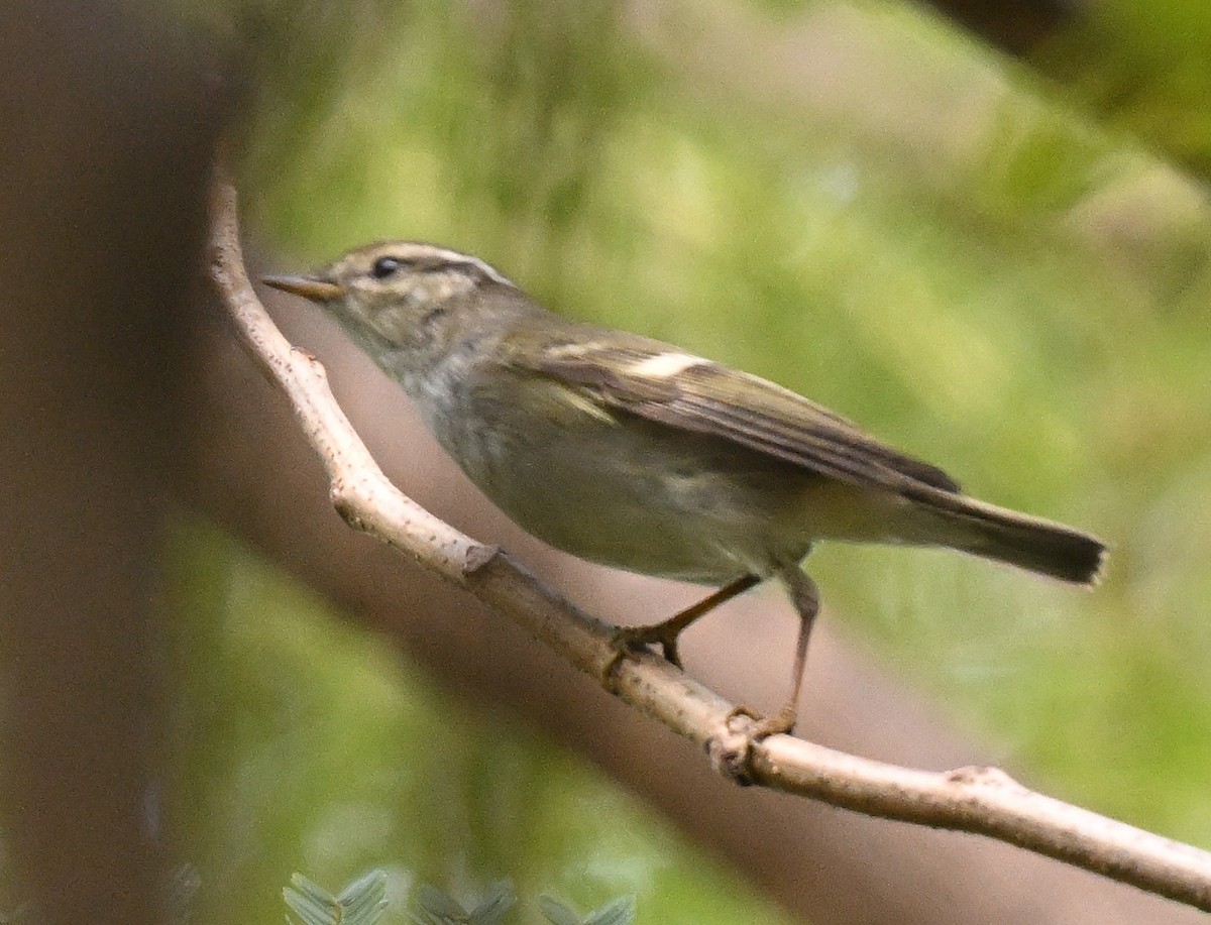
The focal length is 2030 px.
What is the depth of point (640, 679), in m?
0.220
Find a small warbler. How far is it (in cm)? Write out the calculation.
Position in the image: (650, 442)
Endpoints: (268, 284), (1092, 581)
Apparent size = √((1092 − 268)² + (581 − 284)²) = 876 px
Actual size ≈ 10.2 cm
Distance = focal length × actual size / apparent size = 2030 × 10.2 / 876 = 23.6 cm
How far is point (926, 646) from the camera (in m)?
0.295
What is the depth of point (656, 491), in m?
0.233
